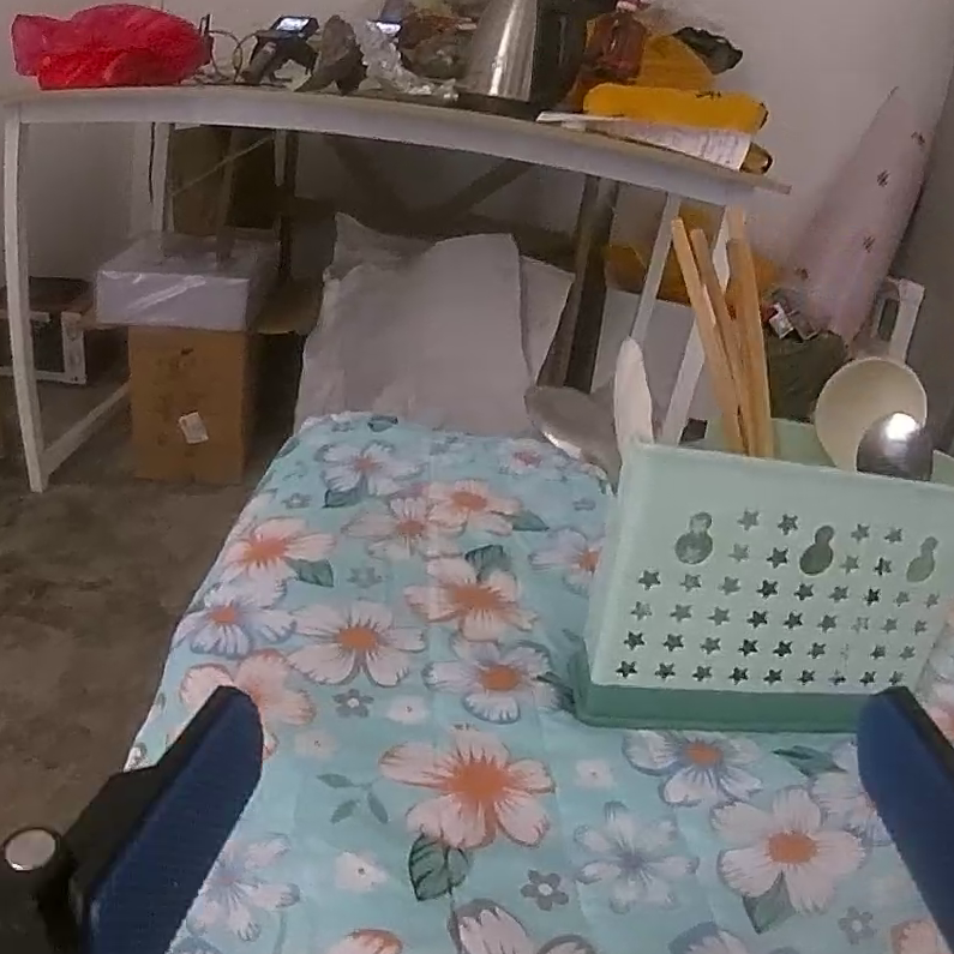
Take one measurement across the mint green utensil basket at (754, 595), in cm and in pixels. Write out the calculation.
Real size ≈ 14.6 cm
Edge pixels: (754, 729), (816, 438)
Size in the image = √((816 - 754)² + (729 - 438)²) = 298 px
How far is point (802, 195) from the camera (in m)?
2.049
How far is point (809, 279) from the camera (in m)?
2.064
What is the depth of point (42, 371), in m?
1.448
